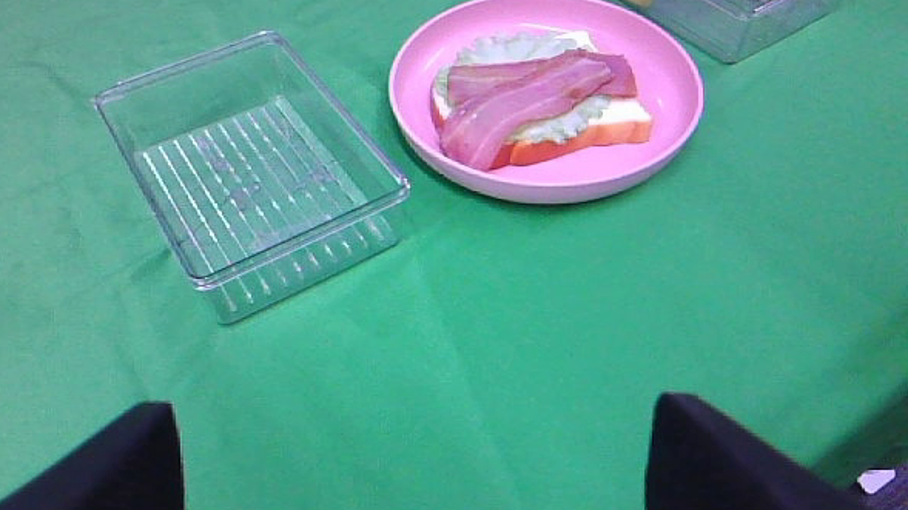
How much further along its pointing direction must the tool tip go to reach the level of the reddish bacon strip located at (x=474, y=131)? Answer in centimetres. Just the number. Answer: 38.8
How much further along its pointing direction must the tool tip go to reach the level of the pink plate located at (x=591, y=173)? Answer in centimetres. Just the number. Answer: 38.1
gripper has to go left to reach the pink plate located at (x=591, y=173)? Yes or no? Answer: no
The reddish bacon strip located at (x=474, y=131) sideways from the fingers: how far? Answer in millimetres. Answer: right: 46
